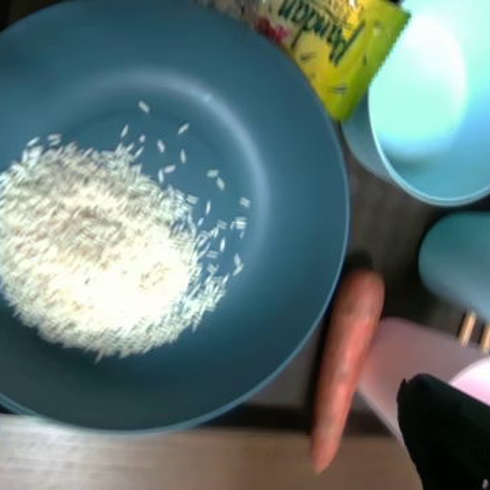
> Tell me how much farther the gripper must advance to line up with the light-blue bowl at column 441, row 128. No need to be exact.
22 centimetres
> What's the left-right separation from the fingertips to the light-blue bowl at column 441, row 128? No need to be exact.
right 16 centimetres
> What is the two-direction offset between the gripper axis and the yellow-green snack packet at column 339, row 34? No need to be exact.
right 7 centimetres / up 7 centimetres
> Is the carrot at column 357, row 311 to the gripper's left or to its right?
right
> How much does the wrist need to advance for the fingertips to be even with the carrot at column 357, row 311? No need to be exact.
15 centimetres
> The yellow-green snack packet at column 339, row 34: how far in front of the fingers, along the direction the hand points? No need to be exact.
16 centimetres
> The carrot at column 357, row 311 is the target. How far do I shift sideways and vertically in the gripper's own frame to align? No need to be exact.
right 10 centimetres / down 8 centimetres
